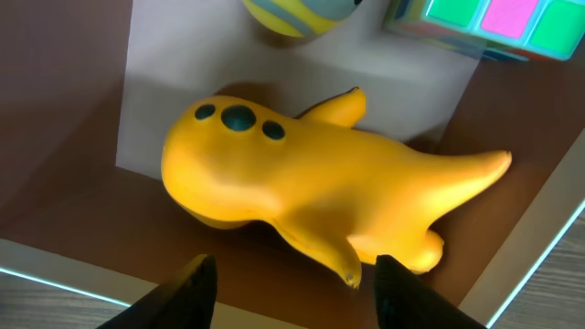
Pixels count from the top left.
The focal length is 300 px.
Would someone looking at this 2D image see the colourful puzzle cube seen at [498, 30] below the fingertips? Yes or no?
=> No.
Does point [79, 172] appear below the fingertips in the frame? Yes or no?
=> No.
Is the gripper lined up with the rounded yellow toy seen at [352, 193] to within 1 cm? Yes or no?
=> No
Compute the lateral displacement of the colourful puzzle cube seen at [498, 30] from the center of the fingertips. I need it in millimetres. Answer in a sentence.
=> To line the gripper up with the colourful puzzle cube seen at [498, 30], it needs to move 72 mm to the right.
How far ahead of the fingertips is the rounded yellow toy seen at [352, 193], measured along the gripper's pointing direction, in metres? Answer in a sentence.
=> Measured along the approach axis, the fingertips are short of the rounded yellow toy seen at [352, 193] by 0.036 m.
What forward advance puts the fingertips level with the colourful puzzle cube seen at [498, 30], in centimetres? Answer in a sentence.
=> Along the tool axis, the colourful puzzle cube seen at [498, 30] sits beyond the tool tip by 4.0 cm.
